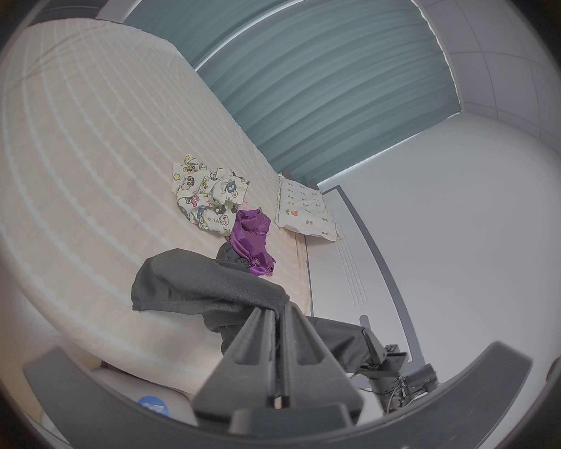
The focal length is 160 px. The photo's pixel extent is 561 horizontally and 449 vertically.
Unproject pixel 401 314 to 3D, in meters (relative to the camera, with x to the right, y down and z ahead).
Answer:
(0.504, 0.372, 0.506)

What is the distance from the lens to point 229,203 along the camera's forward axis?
47.3 cm

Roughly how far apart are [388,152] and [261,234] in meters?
1.674

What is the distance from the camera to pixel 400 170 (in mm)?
1118

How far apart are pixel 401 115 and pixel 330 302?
1.943 metres

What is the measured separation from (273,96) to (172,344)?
1791 mm

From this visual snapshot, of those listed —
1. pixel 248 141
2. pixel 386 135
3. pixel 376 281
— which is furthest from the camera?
pixel 386 135

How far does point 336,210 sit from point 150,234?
1.191 m

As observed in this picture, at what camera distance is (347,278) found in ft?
2.580

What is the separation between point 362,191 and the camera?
1235 mm

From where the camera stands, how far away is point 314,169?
68.68 inches

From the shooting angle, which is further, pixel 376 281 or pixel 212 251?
pixel 376 281

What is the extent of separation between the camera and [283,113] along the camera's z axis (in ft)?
4.445

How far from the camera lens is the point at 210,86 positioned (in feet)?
3.830

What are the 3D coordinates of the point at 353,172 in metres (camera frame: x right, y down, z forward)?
(0.768, -0.538, 1.526)

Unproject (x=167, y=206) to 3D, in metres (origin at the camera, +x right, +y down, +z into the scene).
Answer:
(-0.292, -0.046, 0.353)

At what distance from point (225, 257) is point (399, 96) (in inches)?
82.88

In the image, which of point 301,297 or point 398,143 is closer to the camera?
point 301,297

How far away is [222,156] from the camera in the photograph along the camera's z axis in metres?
0.707

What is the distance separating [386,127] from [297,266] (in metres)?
1.709

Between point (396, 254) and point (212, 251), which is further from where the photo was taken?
point (396, 254)

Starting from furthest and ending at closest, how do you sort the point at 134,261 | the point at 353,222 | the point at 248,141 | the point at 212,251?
1. the point at 248,141
2. the point at 353,222
3. the point at 212,251
4. the point at 134,261

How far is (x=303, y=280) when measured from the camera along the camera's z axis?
2.831 ft
